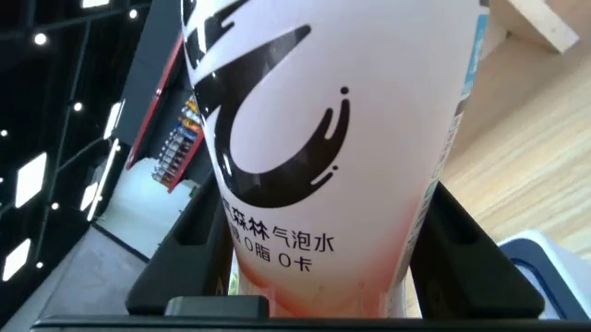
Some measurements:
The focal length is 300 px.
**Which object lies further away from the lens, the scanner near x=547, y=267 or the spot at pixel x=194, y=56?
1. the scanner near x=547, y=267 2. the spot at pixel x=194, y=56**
1. the scanner near x=547, y=267

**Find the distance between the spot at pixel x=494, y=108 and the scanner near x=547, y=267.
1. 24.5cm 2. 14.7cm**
1. 24.5cm

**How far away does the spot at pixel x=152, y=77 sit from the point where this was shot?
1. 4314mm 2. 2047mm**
2. 2047mm

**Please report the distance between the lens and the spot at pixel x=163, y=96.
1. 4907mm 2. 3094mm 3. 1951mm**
3. 1951mm

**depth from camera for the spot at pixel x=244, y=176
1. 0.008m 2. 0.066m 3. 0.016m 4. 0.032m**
2. 0.066m

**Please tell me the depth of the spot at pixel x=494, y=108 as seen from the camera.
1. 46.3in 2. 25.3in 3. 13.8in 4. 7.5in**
3. 13.8in

